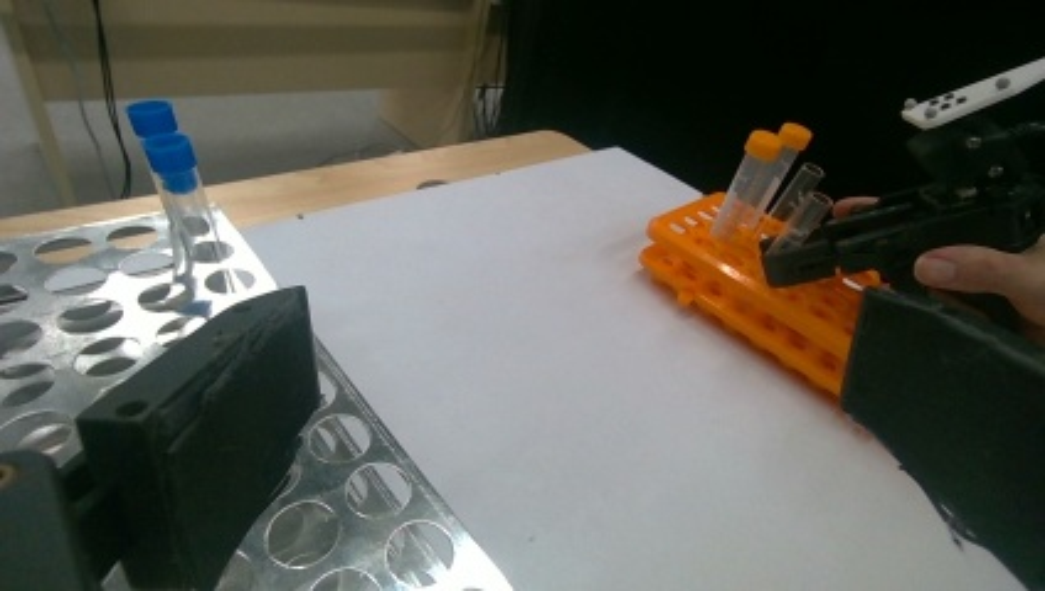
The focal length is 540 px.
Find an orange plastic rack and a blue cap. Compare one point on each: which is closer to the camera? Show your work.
Orange plastic rack: pixel (797, 321), depth ≈ 34.2 cm
Blue cap: pixel (168, 146), depth ≈ 20.0 cm
Comparison: 20.0 < 34.2
Closer: blue cap
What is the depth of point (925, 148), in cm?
30.6
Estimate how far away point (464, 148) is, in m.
0.60
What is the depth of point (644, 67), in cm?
129.1
